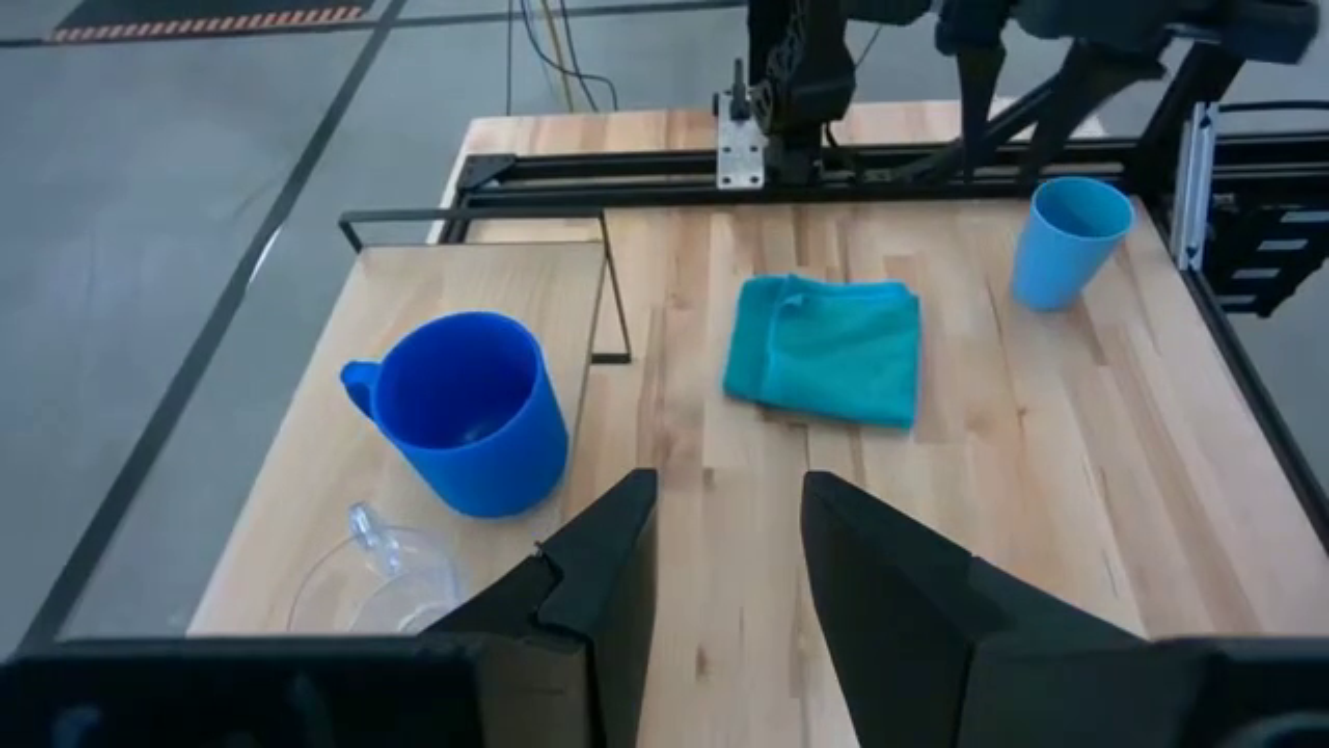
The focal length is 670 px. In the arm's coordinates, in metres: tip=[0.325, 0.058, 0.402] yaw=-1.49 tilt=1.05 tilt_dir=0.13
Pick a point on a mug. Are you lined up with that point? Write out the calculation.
Mug: pixel (468, 408)
Where the gripper would land if lowered vertically: below the picture
Offset right in the picture ≈ -0.150 m
Offset up in the picture ≈ 0.185 m
Picture right, in the arm's axes = (cos(yaw), sin(yaw)) = (cos(-1.49), sin(-1.49)) = (0.081, -0.997)
Picture up, in the arm's axes = (-sin(yaw), cos(yaw)) = (0.997, 0.081)
Move = offset right * picture right + offset up * picture up = -0.150 * (0.081, -0.997) + 0.185 * (0.997, 0.081) = (0.172, 0.165) m
Target = tip + move = (0.325, 0.058) + (0.172, 0.165) = (0.497, 0.223) m
Length of the move = sqrt(0.172^2 + 0.165^2) = 0.238 m
Lined up (within 0.02 m)? 0.238 >= 0.02, so no
